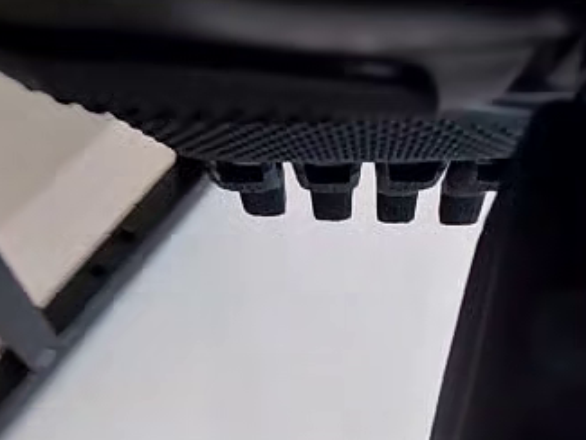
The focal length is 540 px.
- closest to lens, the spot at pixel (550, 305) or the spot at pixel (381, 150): spot at pixel (550, 305)
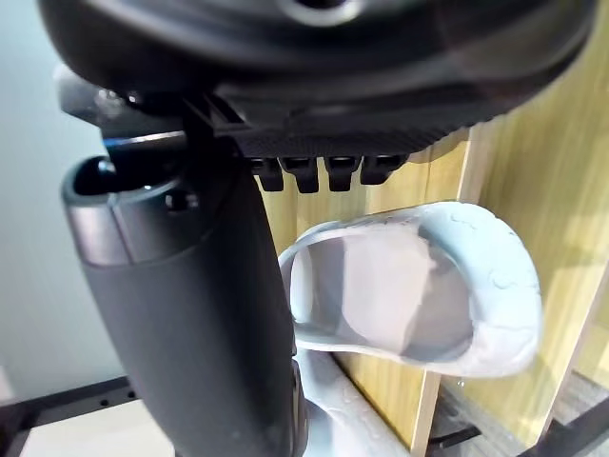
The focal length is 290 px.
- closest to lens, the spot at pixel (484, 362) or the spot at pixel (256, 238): spot at pixel (256, 238)
